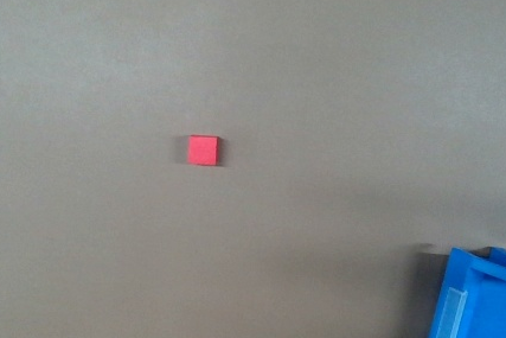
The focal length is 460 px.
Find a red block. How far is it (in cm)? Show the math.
Pixel: (202, 146)
Opposite edges: (202, 165), (204, 135)
Span in the image = √((204 − 202)² + (165 − 135)²) = 30 px
Physical span ≈ 3.7 cm
Distance from the camera = focal length × physical span ÷ span in the image = 460 × 3.7 ÷ 30 = 56.7 cm
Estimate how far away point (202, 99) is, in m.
0.57
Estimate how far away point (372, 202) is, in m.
0.59
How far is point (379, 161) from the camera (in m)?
0.58
